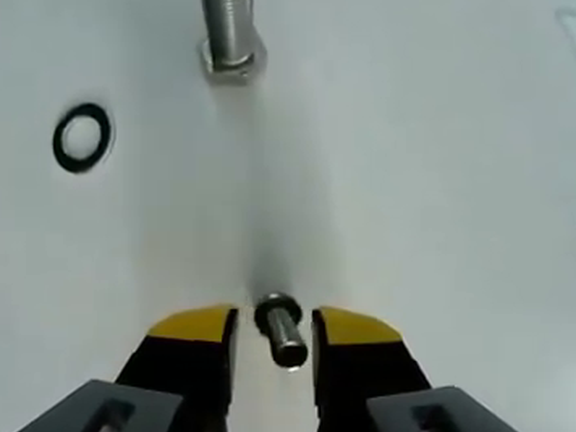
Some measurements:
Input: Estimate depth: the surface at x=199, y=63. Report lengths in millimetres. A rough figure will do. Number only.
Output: 151
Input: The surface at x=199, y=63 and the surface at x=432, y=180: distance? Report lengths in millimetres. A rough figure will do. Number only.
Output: 127
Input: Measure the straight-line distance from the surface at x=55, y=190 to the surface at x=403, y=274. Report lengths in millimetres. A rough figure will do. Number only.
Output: 169
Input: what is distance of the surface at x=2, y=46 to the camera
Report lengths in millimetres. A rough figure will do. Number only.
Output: 141
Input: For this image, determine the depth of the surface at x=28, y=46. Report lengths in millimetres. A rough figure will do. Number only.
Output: 143
